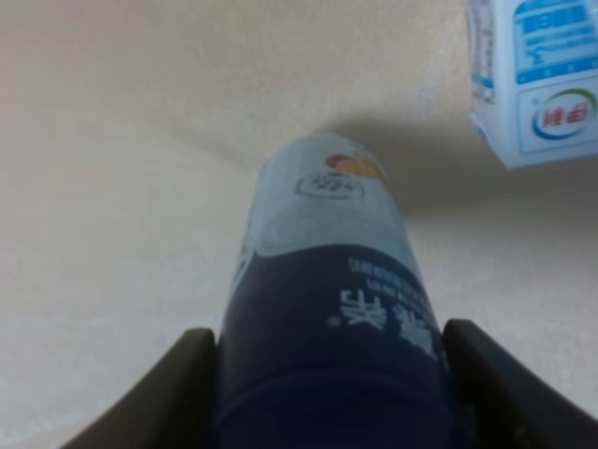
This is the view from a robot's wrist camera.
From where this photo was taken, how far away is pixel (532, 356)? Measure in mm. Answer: 273 millimeters
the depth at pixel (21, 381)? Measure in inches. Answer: 11.4 inches
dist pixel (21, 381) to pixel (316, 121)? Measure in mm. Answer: 199 millimeters
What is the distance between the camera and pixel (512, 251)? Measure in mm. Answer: 254 millimeters
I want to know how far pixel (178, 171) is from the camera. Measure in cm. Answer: 24.7 centimeters
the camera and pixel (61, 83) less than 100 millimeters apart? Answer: no
